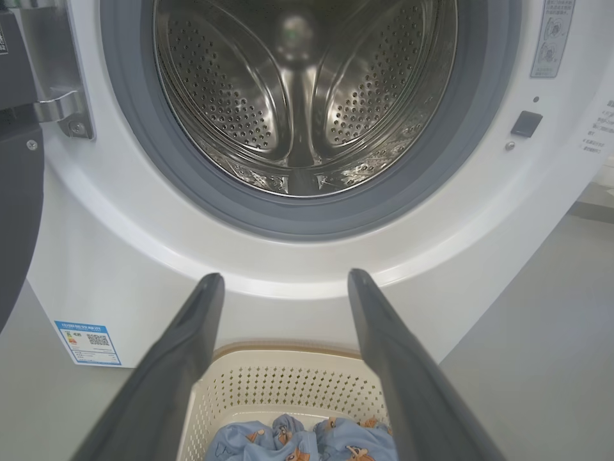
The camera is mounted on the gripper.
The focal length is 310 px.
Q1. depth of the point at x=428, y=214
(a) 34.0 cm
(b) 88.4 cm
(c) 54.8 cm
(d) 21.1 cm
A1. (a) 34.0 cm

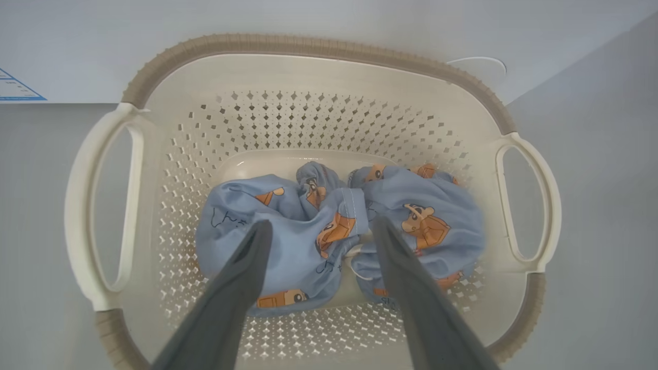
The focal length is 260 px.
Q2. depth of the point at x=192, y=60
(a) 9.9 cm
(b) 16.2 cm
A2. (b) 16.2 cm

